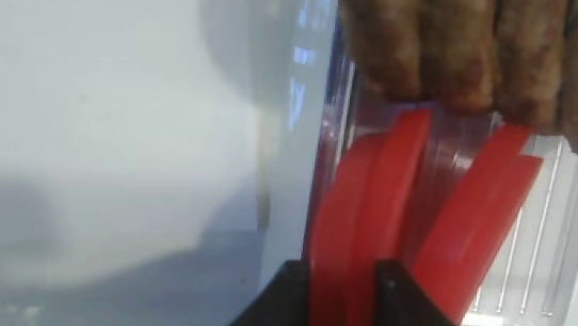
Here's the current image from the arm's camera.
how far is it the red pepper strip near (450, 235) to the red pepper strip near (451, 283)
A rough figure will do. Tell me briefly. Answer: Around 12 mm, point to point.
